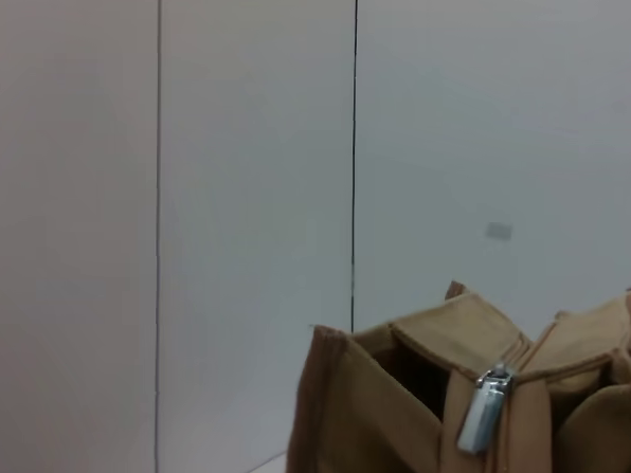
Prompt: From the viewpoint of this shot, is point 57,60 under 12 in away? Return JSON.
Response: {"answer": false}

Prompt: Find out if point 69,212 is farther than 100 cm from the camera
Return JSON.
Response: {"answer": false}

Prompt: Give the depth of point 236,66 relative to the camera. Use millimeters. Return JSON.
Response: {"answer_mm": 644}

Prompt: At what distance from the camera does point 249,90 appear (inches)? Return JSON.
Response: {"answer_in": 26.1}

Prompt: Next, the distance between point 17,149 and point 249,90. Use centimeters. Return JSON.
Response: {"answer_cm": 29.1}

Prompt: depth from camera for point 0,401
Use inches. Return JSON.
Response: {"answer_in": 16.3}

